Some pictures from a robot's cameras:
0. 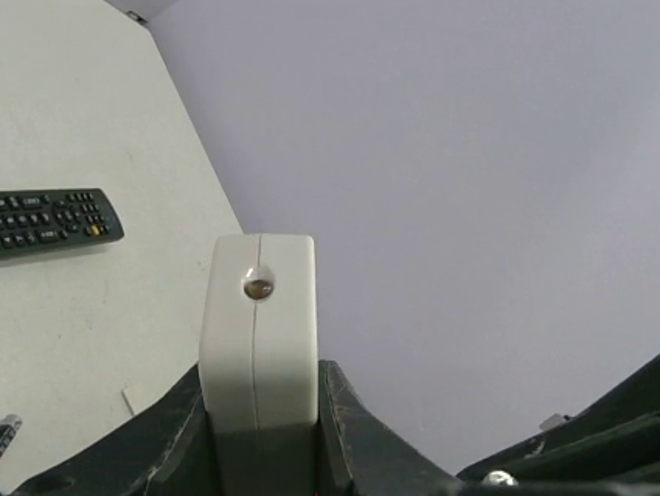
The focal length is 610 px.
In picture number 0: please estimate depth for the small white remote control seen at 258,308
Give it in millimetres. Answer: The small white remote control seen at 258,308 sits about 96 millimeters away.
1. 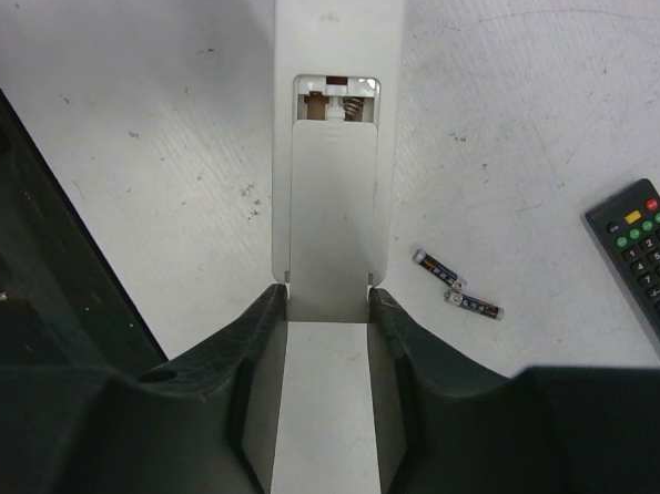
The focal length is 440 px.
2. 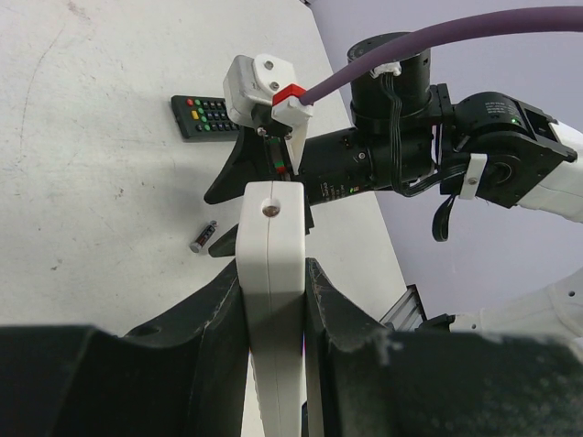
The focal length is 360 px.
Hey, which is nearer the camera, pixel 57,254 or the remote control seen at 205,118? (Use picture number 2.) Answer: Going with pixel 57,254.
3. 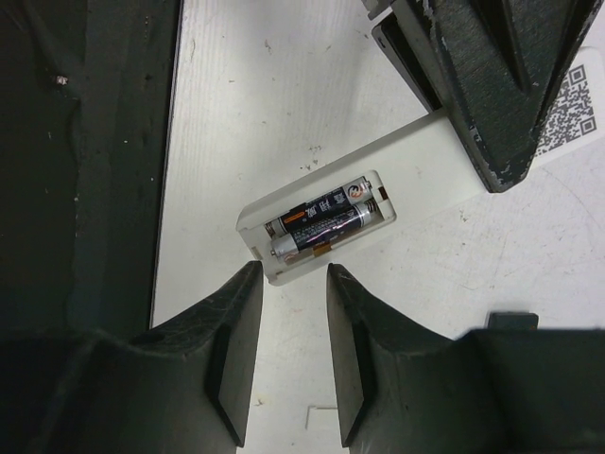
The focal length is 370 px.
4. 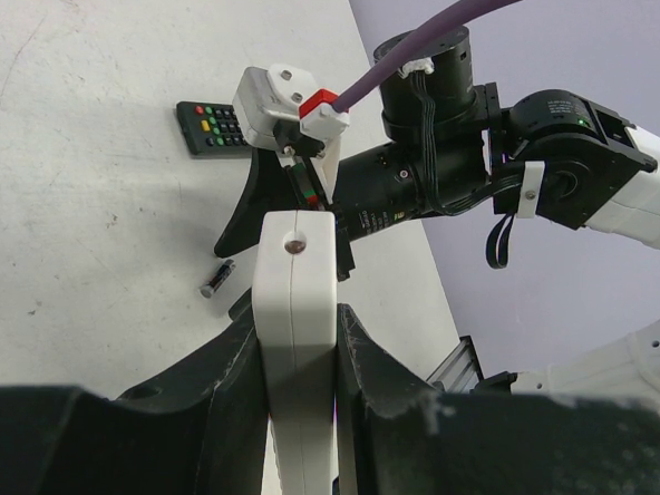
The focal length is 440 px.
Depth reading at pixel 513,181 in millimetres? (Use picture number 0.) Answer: Roughly 817 millimeters.
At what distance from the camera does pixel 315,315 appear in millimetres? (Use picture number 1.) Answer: The depth is 134 millimeters.
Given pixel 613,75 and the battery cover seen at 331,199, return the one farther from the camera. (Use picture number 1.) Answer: Pixel 613,75, it's more distant.
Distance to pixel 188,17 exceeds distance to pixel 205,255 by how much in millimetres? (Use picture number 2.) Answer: Depth difference is 95 millimeters.
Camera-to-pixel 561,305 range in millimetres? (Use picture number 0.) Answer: Depth: 799 millimeters.
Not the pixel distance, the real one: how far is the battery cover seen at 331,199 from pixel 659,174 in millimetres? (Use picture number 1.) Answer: That's roughly 292 millimeters.
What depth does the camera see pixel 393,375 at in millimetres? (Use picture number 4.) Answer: I'd say 81 millimeters.
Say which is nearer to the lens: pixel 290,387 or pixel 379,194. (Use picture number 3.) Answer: That would be pixel 379,194.
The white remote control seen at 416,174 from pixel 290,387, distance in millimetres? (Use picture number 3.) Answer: I'd say 278 millimeters.
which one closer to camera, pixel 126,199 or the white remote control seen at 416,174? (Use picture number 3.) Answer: The white remote control seen at 416,174 sits closer.
